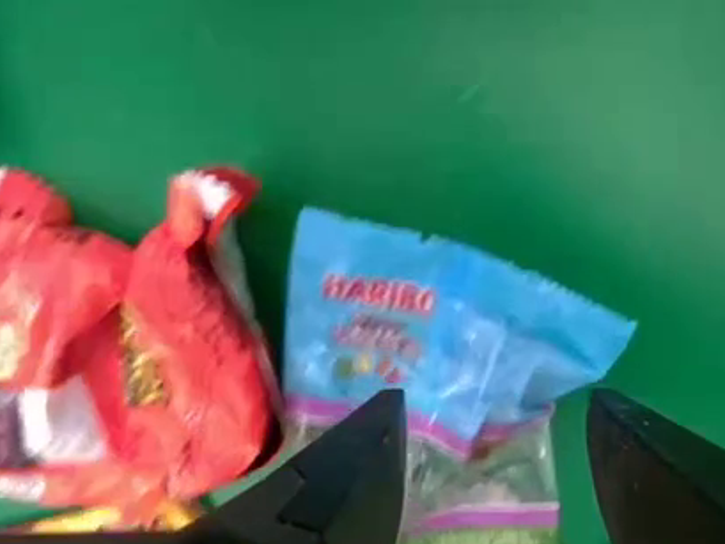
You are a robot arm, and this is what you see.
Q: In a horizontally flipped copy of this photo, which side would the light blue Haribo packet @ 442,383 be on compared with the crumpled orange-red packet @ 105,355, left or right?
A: left
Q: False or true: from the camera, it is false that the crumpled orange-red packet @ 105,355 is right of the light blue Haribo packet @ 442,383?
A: true
